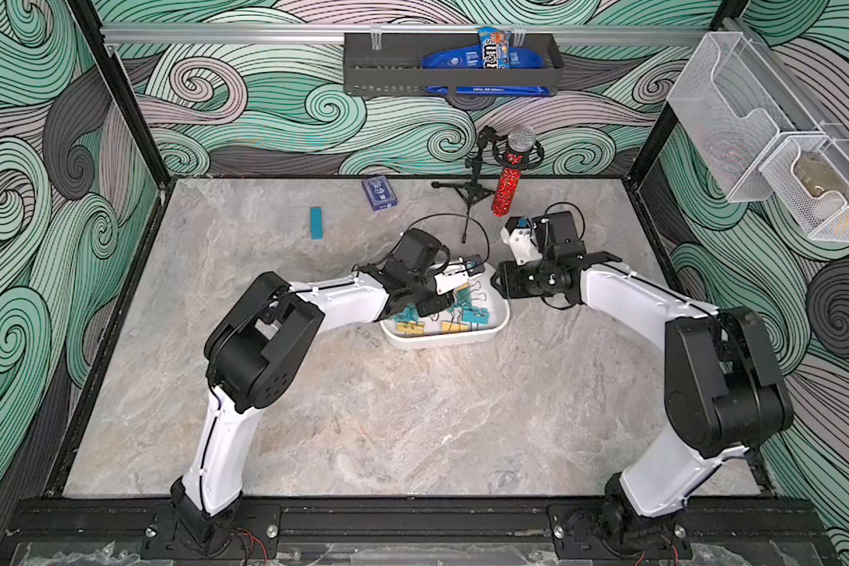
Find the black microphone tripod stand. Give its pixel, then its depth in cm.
(491, 148), 97.2 cm
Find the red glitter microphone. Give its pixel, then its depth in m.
(521, 142), 0.924 m
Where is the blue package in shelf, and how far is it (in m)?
(460, 57), 0.949 m
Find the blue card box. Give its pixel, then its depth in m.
(380, 194), 1.180 m
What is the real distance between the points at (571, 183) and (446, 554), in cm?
85.1
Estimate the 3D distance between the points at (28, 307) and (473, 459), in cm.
76.4
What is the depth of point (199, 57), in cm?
103.3
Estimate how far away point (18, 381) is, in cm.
78.3
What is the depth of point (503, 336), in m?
0.962
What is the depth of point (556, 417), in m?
0.863
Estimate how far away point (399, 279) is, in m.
0.785
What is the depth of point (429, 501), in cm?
78.4
